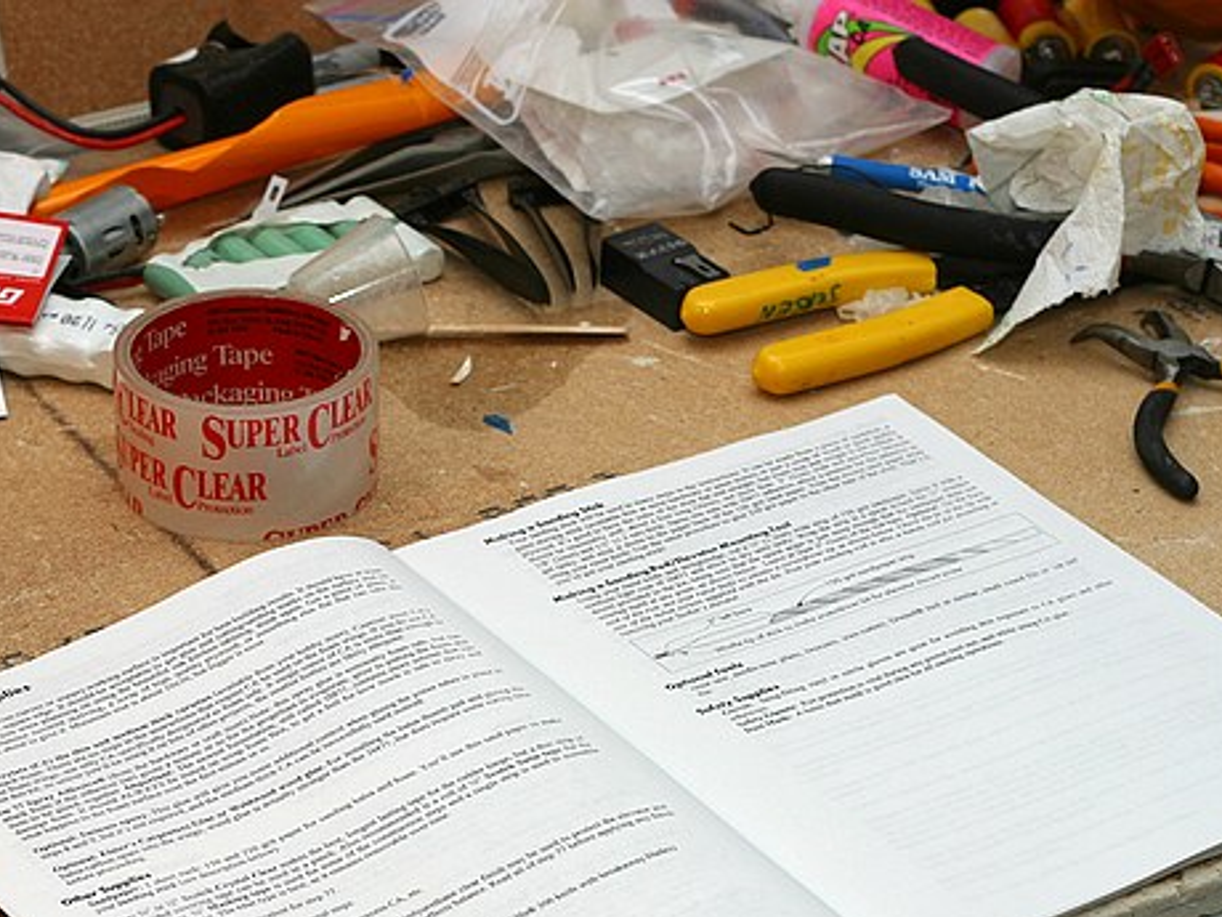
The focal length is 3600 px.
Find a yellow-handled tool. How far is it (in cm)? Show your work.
Location: (840, 338)
Edges: (684, 320), (992, 309)
Apparent size = √((992 − 684)² + (320 − 309)²) = 308 px
Actual size ≈ 12.0 cm
Depth = focal length × actual size / apparent size = 3600 × 12.0 / 308 = 140.3 cm
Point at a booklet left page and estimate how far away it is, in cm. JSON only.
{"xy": [338, 859], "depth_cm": 111.1}
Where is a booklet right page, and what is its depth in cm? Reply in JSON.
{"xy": [912, 676], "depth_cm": 121.0}
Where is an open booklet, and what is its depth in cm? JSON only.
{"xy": [593, 782], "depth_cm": 113.1}
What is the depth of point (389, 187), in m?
1.469
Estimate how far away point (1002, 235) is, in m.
1.429
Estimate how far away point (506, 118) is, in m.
1.486
